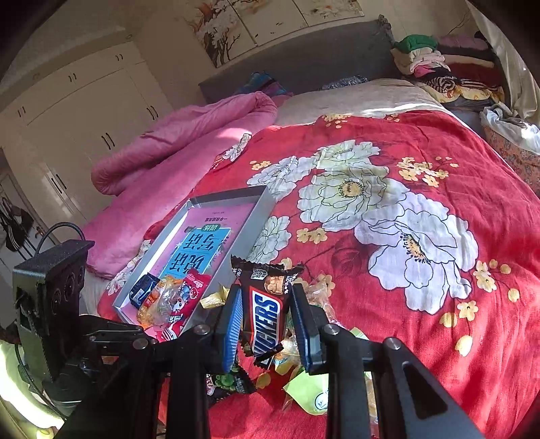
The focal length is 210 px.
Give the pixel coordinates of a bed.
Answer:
[455, 188]

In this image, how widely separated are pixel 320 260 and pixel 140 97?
3108mm

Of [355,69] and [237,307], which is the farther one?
[355,69]

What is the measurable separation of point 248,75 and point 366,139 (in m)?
1.992

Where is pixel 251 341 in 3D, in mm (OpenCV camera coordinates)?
(-9, 63, 113)

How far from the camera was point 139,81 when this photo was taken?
6.054ft

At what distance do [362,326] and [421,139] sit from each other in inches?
15.84

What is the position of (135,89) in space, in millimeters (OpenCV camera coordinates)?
(-1784, -1979, 1831)

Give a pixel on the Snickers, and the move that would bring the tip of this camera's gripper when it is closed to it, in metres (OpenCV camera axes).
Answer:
(264,313), offset (-0.003, 0.007, -0.018)

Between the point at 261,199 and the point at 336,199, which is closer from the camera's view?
the point at 336,199

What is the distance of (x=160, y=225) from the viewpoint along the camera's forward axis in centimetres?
47.0

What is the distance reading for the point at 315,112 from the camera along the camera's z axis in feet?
2.601

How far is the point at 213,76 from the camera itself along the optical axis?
1.816 meters

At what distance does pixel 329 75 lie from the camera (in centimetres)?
138.9

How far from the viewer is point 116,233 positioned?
0.444 meters

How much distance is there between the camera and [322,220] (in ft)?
0.877

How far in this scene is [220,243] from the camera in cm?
33.5

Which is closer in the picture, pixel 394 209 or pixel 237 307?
pixel 237 307

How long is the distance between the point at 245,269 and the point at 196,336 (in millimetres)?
59
